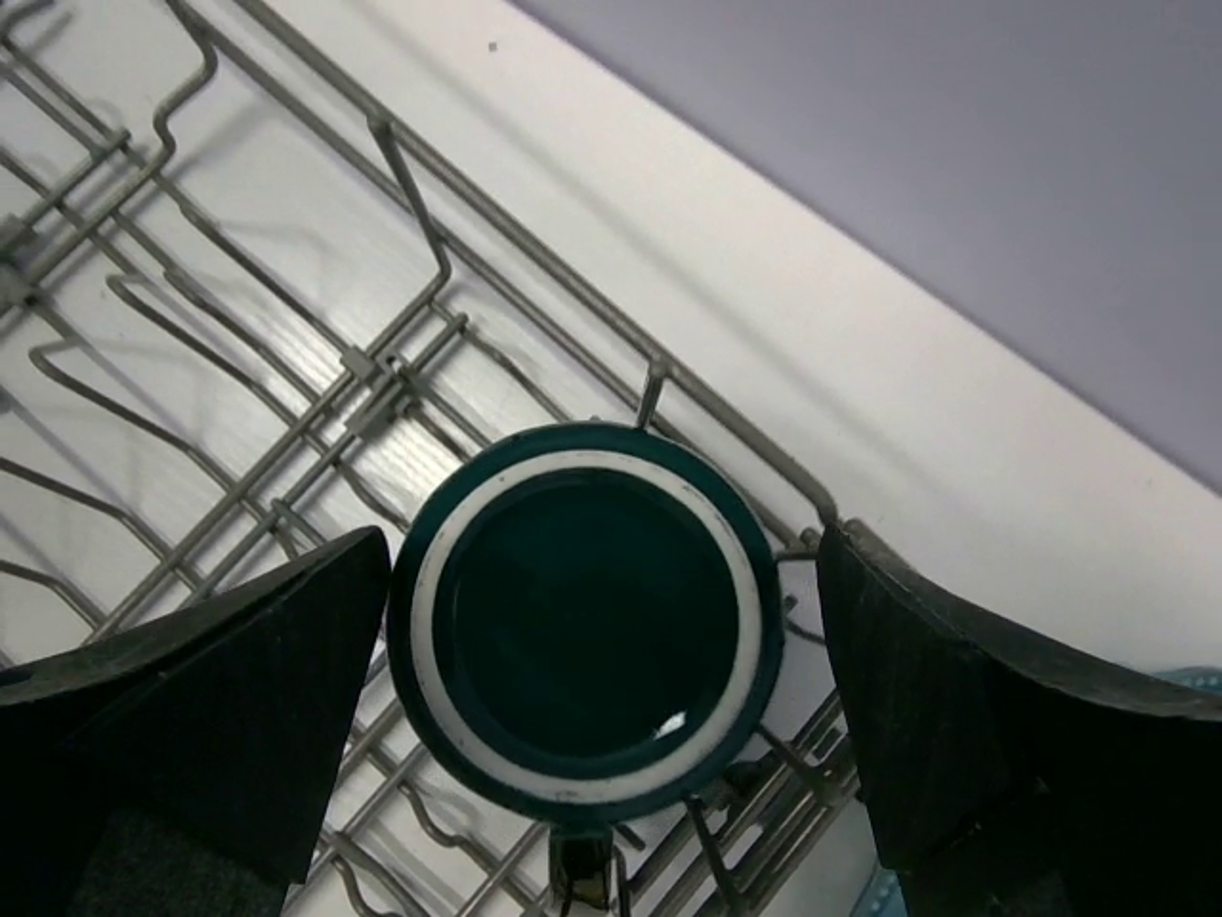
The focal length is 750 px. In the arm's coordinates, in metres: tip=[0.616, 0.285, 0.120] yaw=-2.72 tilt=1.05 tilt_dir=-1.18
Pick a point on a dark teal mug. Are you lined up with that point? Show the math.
Dark teal mug: at (583, 616)
Where the gripper would land, going straight down: (599, 547)
Error right in the picture ≈ -0.003 m
Error up in the picture ≈ -0.013 m
Picture right, in the arm's axes = (cos(yaw), sin(yaw)) = (cos(-2.72), sin(-2.72)) = (-0.912, -0.409)
Picture up, in the arm's axes = (-sin(yaw), cos(yaw)) = (0.409, -0.912)
Move = error right * picture right + error up * picture up = -0.003 * (-0.912, -0.409) + (-0.013) * (0.409, -0.912) = (-0.003, 0.013) m
Goal = tip + move = (0.616, 0.285) + (-0.003, 0.013) = (0.613, 0.298) m
Length of the move = sqrt((-0.003)^2 + 0.013^2) = 0.013 m
Lined up (within 0.02 m)? 0.013 < 0.02, so yes
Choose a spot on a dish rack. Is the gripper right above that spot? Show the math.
Dish rack: at (493, 352)
Where the gripper would land, going straight down: (599, 547)
Error right in the picture ≈ -0.036 m
Error up in the picture ≈ 0.069 m
Picture right, in the arm's axes = (cos(yaw), sin(yaw)) = (cos(-2.72), sin(-2.72)) = (-0.912, -0.409)
Picture up, in the arm's axes = (-sin(yaw), cos(yaw)) = (0.409, -0.912)
Move = error right * picture right + error up * picture up = -0.036 * (-0.912, -0.409) + 0.069 * (0.409, -0.912) = (0.061, -0.048) m
Goal = tip + move = (0.616, 0.285) + (0.061, -0.048) = (0.677, 0.237) m
Length of the move = sqrt(0.061^2 + (-0.048)^2) = 0.078 m
Lined up (within 0.02 m)? 0.078 >= 0.02, so no
